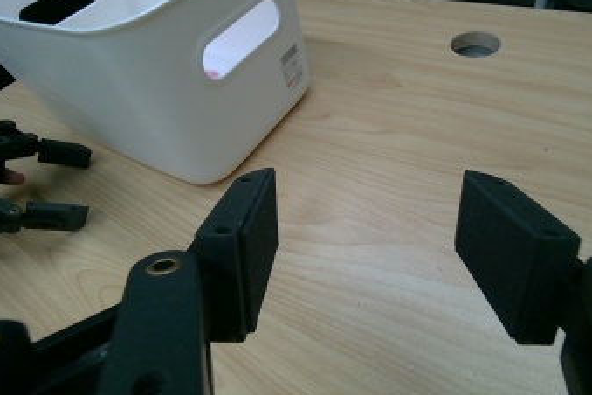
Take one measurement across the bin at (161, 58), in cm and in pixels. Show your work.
Physical size ~ 25.2 cm
Edge pixels: (20, 79), (308, 79)
Apparent size = 308 - 20 = 288 px
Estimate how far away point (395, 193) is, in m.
0.286
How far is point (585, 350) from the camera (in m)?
0.068
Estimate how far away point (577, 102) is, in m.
0.316
